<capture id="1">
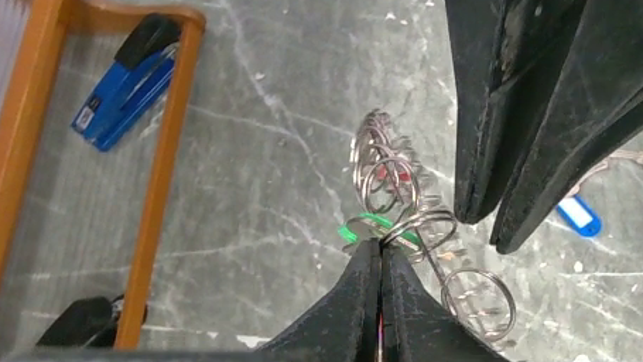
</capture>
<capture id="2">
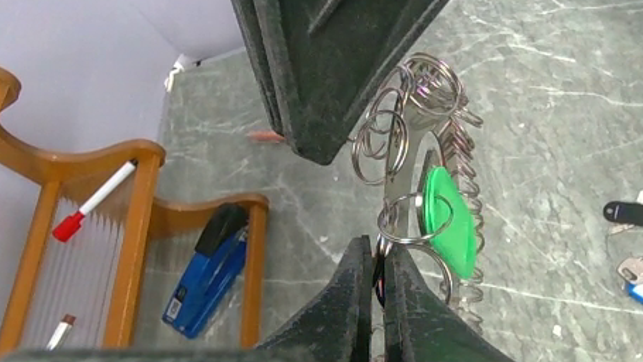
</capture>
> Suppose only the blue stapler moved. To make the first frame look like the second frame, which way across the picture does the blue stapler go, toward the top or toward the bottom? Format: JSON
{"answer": "toward the bottom"}
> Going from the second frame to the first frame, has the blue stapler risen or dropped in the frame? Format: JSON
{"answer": "risen"}
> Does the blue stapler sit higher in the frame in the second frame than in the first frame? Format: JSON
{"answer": "no"}
